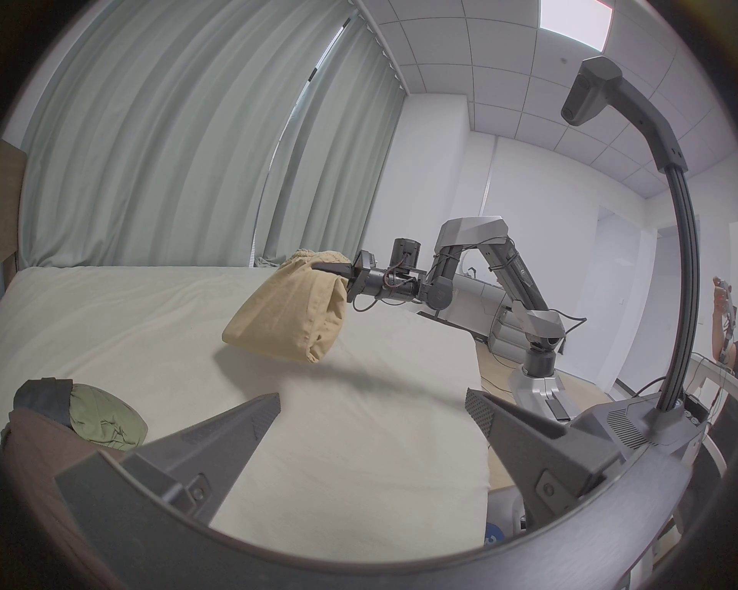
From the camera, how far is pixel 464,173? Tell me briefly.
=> I'd estimate 2.398 m.
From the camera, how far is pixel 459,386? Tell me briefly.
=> I'd estimate 0.548 m.
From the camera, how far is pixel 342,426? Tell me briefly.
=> I'd estimate 0.323 m.
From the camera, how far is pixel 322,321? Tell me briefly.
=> I'd estimate 0.292 m.
